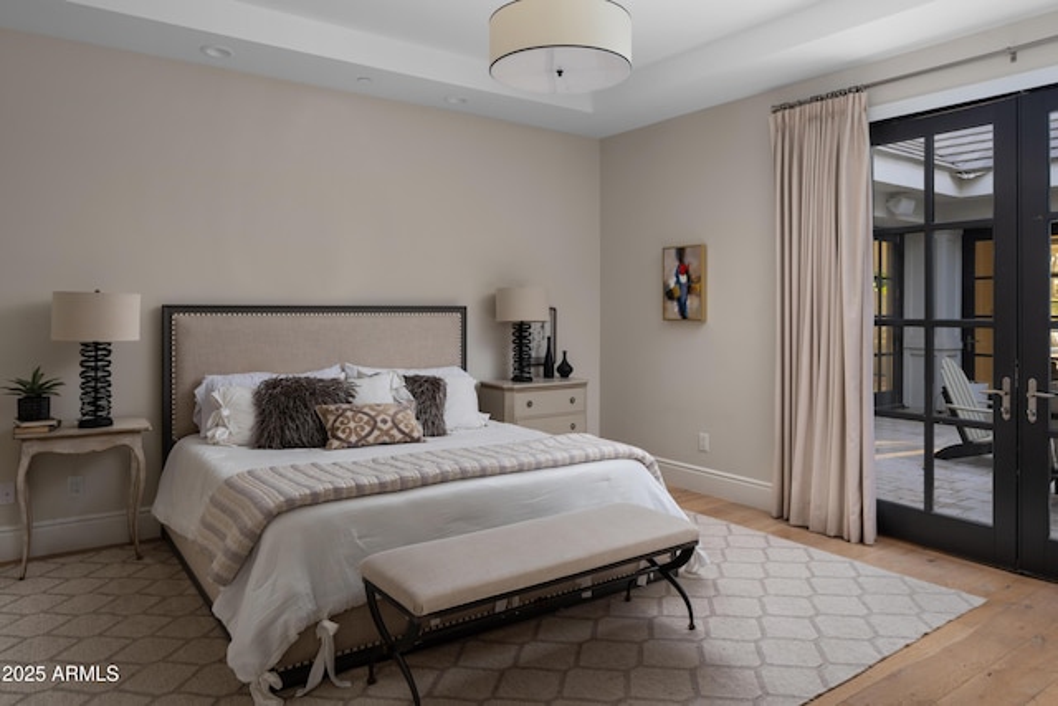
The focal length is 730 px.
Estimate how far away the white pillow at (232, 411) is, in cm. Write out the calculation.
Edges: (229, 385), (229, 445)
Actual span ≈ 30.9 cm
Span in pixels = 445 - 385 = 60 px
Distance from the camera = focal length · actual span / span in pixels = 730 · 30.9 / 60 = 375.9 cm
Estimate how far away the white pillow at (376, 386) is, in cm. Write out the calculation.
Edges: (353, 399), (413, 399)
Actual span ≈ 33.6 cm
Span in pixels = 413 - 353 = 60 px
Distance from the camera = focal length · actual span / span in pixels = 730 · 33.6 / 60 = 408.8 cm
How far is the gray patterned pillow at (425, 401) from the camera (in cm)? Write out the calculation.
Edges: (422, 374), (442, 436)
Actual span ≈ 37.3 cm
Span in pixels = √((442 - 422)² + (436 - 374)²) = 65 px
Distance from the camera = focal length · actual span / span in pixels = 730 · 37.3 / 65 = 418.9 cm
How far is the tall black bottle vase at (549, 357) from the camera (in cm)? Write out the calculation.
Edges: (549, 335), (548, 379)
Actual span ≈ 32.3 cm
Span in pixels = √((549 - 548)² + (379 - 335)²) = 44 px
Distance from the camera = focal length · actual span / span in pixels = 730 · 32.3 / 44 = 535.9 cm
